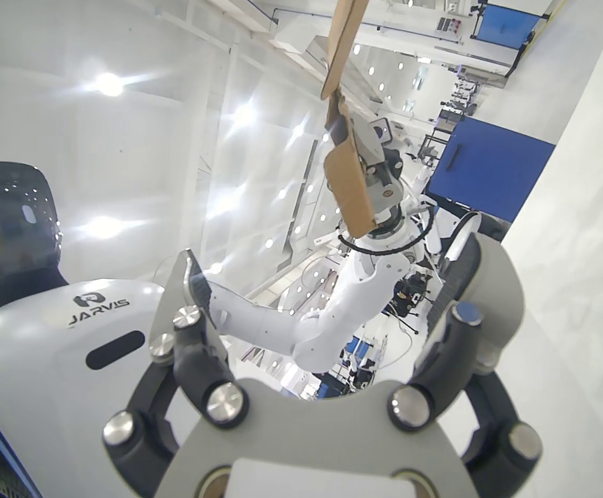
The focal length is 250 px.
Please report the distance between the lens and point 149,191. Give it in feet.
about 12 ft

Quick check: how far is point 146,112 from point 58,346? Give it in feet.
about 13 ft

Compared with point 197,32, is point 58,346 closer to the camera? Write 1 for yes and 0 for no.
1

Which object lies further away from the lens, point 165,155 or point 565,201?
point 165,155

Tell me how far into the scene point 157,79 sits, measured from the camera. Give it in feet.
about 11 ft

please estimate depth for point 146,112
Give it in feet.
about 11 ft

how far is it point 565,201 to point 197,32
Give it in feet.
about 15 ft

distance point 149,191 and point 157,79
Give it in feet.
about 5 ft

